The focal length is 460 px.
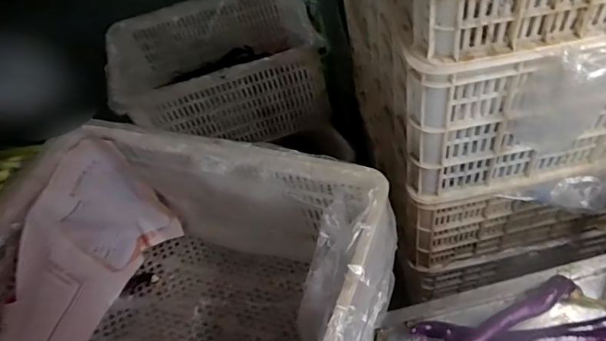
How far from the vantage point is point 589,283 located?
0.642 meters

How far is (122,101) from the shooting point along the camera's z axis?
1.498 metres

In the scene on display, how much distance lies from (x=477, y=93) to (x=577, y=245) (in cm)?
72.1

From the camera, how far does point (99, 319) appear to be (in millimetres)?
1004

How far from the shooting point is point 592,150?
835 mm

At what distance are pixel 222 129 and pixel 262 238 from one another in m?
0.707

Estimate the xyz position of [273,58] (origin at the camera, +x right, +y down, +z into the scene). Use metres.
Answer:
(-0.079, -0.338, 1.485)

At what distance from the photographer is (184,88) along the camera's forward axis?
1.482 meters

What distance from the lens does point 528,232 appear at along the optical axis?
42.25 inches

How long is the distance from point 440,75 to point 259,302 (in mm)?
600

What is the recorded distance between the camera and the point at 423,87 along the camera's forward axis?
66.9 cm

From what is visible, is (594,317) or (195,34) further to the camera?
(195,34)

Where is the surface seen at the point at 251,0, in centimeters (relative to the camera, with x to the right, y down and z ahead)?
(-17.4, -61.8, 181.1)

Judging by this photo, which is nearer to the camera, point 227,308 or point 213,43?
point 227,308

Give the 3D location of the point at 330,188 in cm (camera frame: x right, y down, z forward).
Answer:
(4.9, 3.1, 76.9)

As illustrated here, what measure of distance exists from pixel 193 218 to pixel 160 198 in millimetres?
80

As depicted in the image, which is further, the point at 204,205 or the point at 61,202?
the point at 204,205

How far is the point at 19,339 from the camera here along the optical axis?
86.7 centimetres

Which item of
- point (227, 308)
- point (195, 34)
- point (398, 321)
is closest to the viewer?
point (398, 321)

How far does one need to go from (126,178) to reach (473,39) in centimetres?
72.0

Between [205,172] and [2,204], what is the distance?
1.022 feet

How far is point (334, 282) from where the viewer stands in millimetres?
607

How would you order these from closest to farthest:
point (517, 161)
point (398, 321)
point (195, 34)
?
point (398, 321) → point (517, 161) → point (195, 34)
